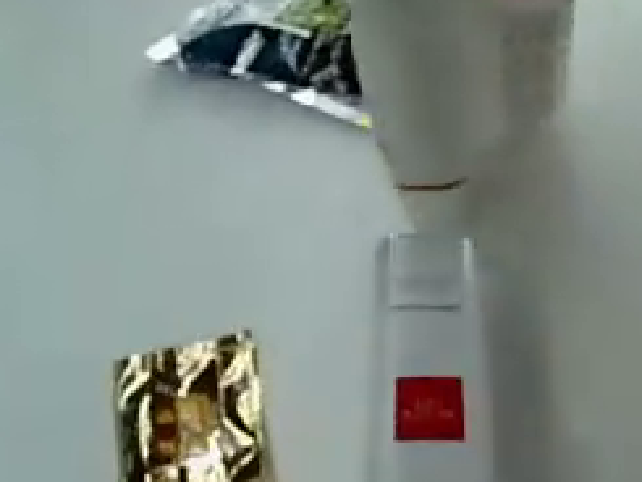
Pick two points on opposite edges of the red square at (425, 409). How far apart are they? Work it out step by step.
Real size ≈ 1.4 cm
Endpoints: (396, 409), (462, 409)
Size in pixels = 462 − 396 = 66 px
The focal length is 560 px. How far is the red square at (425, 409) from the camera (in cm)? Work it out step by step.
Distance = focal length × real size / size in pixels = 560 × 1.4 / 66 = 11.9 cm
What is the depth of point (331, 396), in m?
0.185
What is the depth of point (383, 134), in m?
0.147
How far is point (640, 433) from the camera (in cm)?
16.5
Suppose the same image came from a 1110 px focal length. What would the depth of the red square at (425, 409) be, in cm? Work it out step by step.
Distance = focal length × real size / size in pixels = 1110 × 1.4 / 66 = 23.5 cm
